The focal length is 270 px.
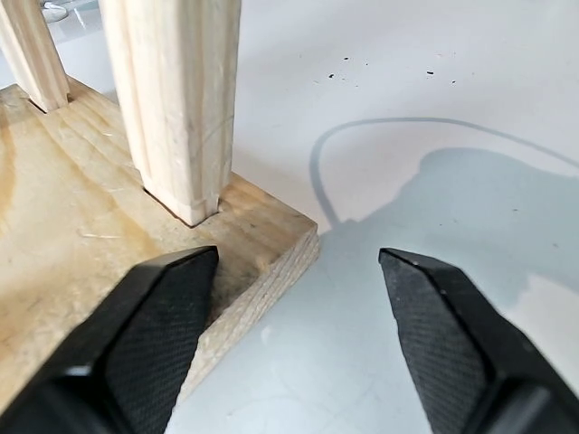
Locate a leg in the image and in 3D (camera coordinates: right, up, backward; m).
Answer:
[177, 99], at (-0.033, 0.039, -0.077)

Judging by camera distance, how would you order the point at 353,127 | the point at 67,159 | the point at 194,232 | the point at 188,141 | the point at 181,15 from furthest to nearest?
1. the point at 353,127
2. the point at 67,159
3. the point at 194,232
4. the point at 188,141
5. the point at 181,15

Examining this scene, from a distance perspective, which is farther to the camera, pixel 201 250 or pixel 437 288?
pixel 201 250

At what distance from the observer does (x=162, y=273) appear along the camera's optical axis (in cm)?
6.8

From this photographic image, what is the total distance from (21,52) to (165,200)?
14.2 cm

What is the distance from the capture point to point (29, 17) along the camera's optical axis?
142 mm

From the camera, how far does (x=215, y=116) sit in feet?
0.287

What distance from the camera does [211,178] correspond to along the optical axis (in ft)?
0.336

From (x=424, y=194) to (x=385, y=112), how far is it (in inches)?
3.23

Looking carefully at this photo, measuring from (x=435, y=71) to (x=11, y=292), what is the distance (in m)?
0.304

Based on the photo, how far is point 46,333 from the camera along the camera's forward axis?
8.6cm

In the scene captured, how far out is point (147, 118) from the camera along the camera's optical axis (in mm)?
89

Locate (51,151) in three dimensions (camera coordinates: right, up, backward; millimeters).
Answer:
(-125, 44, -140)

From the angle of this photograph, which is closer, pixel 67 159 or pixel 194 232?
pixel 194 232

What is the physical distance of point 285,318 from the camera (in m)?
0.122

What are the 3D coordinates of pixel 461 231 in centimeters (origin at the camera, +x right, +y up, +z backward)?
(8.6, 0.3, -14.3)

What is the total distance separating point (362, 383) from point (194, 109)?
0.112m

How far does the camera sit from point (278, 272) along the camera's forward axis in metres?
0.106
